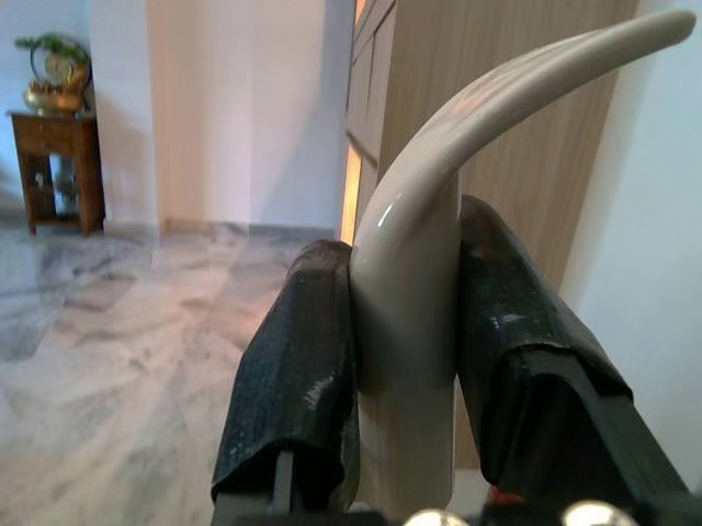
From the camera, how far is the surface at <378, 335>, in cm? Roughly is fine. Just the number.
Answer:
8
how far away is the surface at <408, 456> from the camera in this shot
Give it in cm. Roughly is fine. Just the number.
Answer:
9
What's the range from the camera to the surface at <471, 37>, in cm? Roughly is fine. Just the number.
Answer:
83
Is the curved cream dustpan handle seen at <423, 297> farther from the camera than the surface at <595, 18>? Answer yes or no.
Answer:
No.
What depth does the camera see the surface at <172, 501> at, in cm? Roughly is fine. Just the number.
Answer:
100
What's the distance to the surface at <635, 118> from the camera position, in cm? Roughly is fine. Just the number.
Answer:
86
